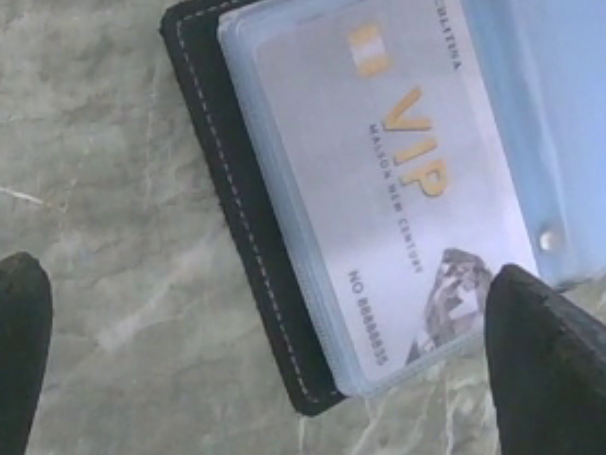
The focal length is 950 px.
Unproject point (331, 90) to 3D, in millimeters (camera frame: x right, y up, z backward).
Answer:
(6, 31, -214)

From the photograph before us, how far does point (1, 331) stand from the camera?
125 millimetres

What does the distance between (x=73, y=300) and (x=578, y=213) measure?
0.128 metres

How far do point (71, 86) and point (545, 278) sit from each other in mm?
128

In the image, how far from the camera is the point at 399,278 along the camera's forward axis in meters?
0.229

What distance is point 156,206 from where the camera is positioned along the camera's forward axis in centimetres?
22.0

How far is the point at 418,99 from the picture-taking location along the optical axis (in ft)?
0.731

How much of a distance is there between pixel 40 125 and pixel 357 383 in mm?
95

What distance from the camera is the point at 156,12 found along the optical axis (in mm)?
211

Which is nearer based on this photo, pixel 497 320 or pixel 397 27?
pixel 497 320

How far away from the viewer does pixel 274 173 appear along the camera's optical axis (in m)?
0.214

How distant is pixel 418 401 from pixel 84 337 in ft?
0.294

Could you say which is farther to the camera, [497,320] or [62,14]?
[62,14]

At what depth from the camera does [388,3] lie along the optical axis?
216mm

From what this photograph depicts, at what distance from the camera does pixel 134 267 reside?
22.1 cm

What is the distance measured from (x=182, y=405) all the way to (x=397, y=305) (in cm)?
5.7

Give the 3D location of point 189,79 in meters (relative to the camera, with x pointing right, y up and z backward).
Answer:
(-0.025, 0.033, -0.209)

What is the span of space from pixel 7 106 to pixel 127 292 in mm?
51

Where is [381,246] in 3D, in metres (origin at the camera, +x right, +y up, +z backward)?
(0.019, -0.004, -0.225)

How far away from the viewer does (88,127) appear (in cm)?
21.2
